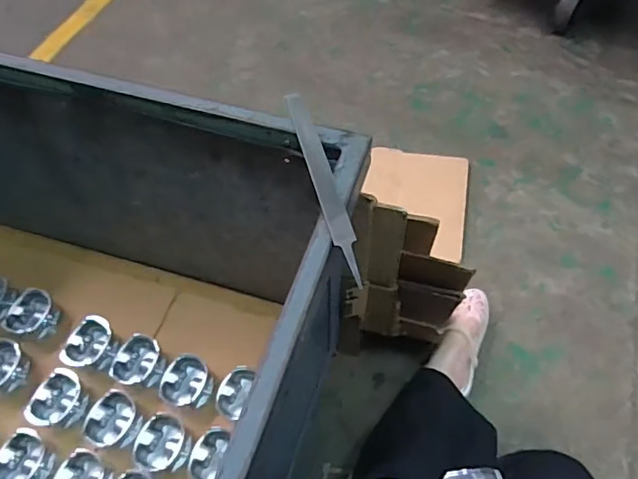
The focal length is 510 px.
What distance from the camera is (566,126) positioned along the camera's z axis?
1.43 m

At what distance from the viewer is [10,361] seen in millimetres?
797

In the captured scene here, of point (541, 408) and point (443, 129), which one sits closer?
point (541, 408)

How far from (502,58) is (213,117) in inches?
52.17

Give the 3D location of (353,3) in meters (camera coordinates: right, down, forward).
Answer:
(0.111, -0.756, 1.634)

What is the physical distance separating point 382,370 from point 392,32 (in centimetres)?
105.6

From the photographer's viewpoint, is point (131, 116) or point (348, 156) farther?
point (131, 116)

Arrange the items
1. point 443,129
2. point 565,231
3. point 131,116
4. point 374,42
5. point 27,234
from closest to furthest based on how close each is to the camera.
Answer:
point 131,116 → point 27,234 → point 565,231 → point 443,129 → point 374,42

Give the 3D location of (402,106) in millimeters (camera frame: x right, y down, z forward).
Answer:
(237, -380, 1450)

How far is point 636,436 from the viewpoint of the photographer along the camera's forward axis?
3.262 feet

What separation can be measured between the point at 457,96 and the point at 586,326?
688 millimetres

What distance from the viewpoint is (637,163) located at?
1.35 m

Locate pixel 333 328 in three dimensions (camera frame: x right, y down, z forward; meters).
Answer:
(0.024, 0.144, 0.826)

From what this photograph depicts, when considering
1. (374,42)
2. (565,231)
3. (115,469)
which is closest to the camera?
(115,469)

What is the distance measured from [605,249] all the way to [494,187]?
30.5 cm

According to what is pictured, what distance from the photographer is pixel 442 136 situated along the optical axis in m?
1.38

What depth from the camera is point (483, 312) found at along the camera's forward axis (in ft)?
3.58

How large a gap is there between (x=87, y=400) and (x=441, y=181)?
897 millimetres

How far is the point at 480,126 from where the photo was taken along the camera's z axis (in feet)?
4.74

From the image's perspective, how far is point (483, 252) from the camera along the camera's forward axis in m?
1.24

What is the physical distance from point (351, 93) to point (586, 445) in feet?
3.49

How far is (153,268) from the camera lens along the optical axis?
94.8cm

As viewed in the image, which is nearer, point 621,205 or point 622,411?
point 622,411
